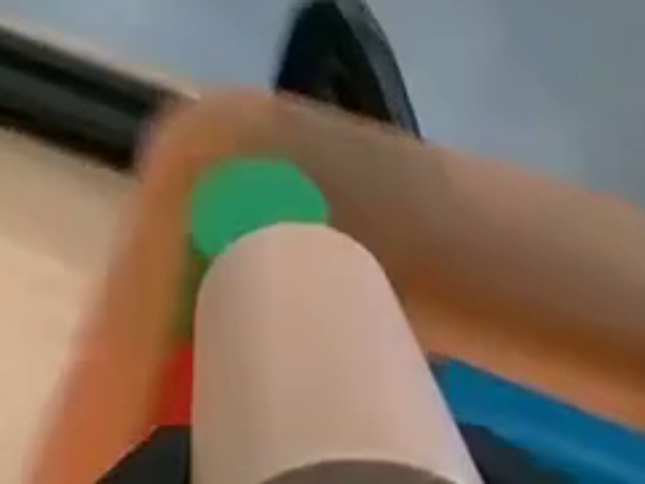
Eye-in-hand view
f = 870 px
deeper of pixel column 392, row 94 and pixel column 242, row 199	pixel column 392, row 94
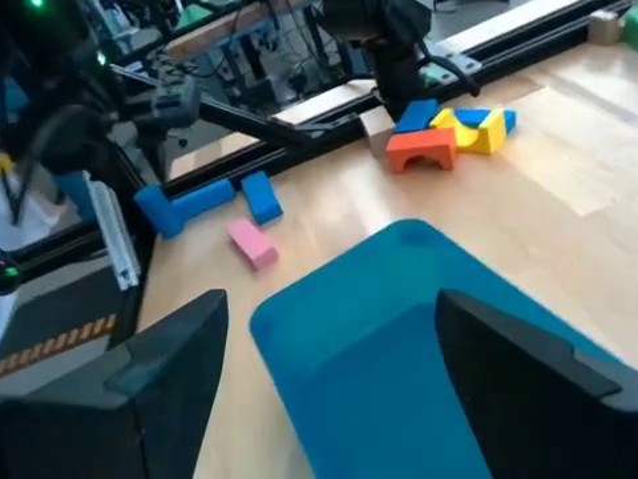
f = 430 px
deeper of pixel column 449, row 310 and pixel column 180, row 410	pixel column 449, row 310
